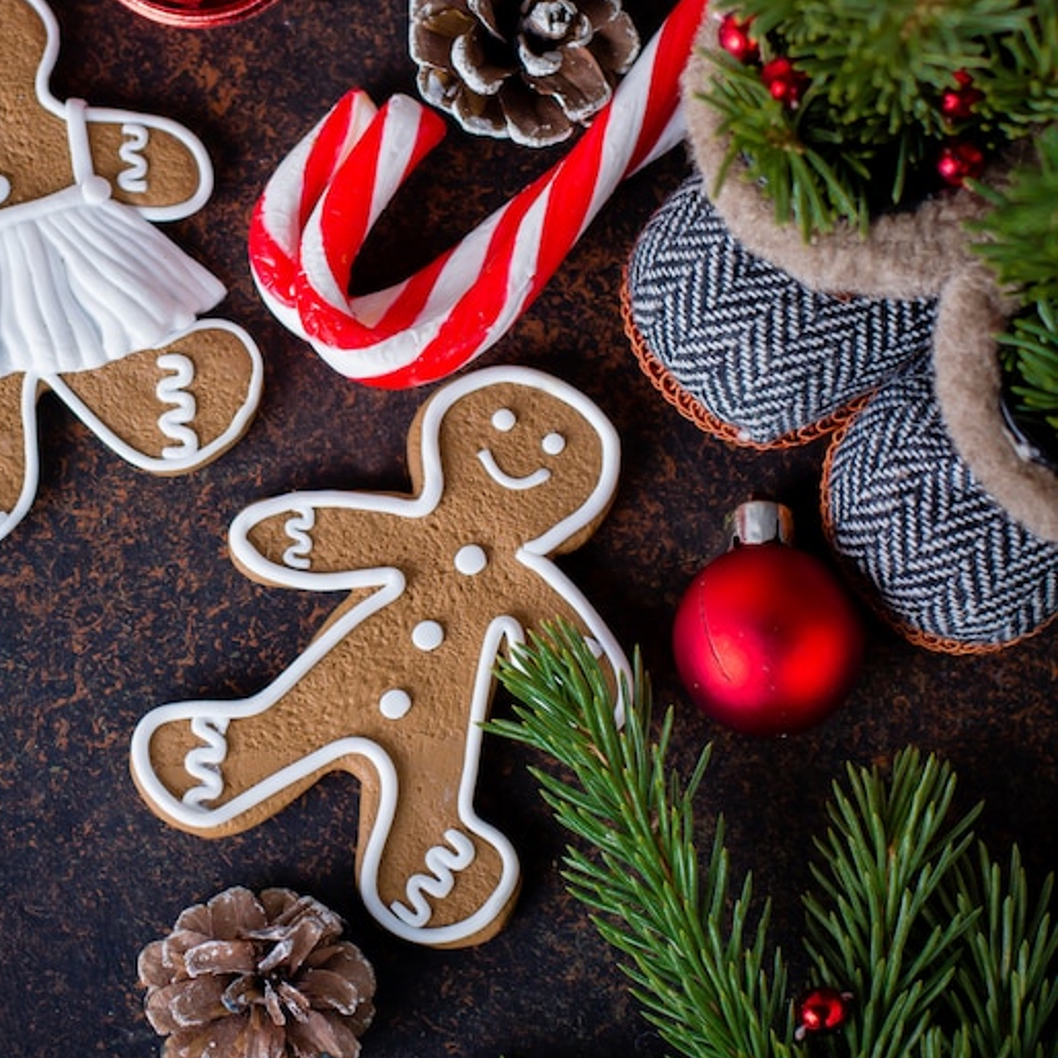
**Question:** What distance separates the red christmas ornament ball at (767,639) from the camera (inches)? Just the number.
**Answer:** 15.8

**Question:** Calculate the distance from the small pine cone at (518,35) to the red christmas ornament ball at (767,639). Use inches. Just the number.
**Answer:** 5.2

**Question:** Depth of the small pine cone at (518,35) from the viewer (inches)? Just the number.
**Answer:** 16.7

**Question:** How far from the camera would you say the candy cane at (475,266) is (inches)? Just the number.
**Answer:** 17.1

